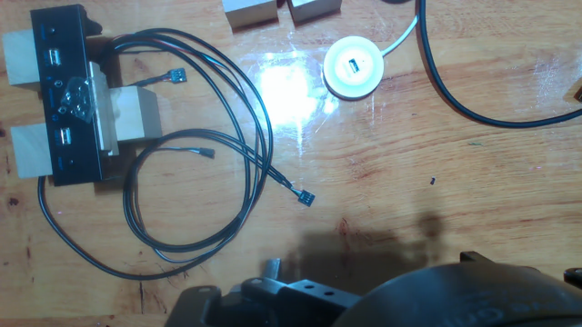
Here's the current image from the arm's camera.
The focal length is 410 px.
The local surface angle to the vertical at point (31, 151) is 87 deg.
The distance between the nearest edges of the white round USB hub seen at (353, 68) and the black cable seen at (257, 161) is 6.5 centimeters.
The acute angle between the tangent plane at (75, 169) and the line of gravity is 87 deg.
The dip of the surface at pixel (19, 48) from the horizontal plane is 2 deg.
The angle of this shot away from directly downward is 2 deg.
